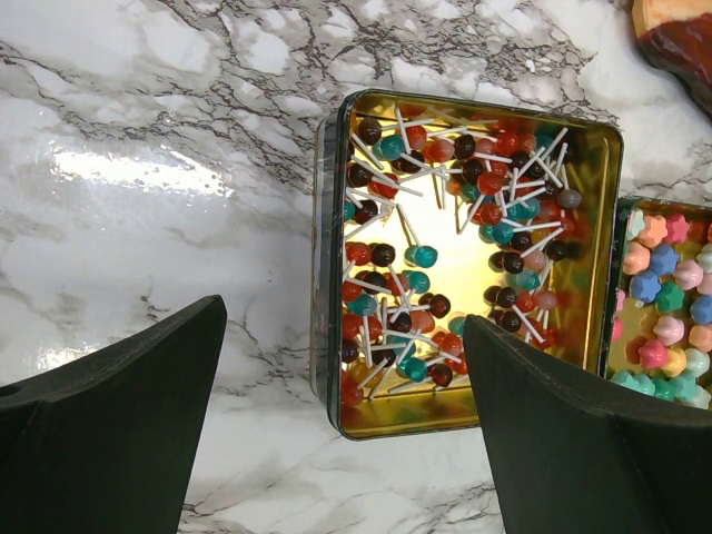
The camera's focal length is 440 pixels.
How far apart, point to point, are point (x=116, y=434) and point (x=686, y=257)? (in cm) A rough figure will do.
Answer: Around 41 cm
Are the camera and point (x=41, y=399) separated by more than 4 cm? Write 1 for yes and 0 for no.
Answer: 1
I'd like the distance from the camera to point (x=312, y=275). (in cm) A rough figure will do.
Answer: Around 25 cm
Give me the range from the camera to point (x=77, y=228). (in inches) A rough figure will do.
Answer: Around 8 in
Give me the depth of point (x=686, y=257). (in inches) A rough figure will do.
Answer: Around 14 in
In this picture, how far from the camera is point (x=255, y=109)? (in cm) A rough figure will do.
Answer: Around 23 cm
